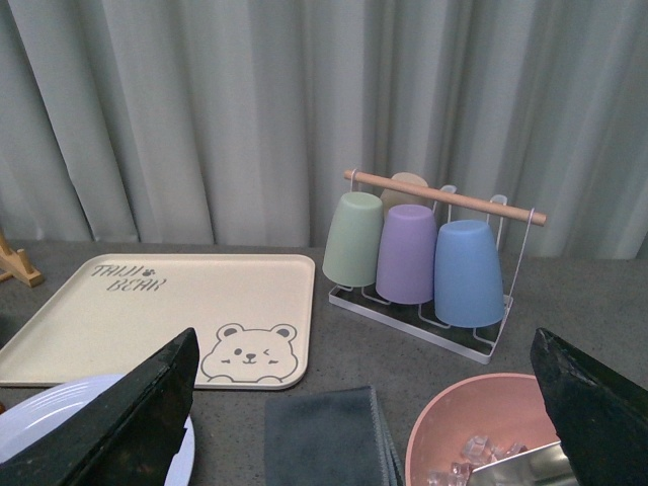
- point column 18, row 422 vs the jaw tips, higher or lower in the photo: lower
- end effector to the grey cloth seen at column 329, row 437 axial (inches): 6
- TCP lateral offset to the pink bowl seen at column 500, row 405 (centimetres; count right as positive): +14
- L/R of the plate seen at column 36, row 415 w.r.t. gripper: left
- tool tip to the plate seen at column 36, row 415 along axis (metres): 0.19
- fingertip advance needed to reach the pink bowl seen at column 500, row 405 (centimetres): 15
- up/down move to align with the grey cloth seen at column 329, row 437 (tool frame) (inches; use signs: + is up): -11
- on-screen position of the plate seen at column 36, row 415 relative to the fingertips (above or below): below
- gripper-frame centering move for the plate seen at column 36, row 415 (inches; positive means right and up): -12, -11
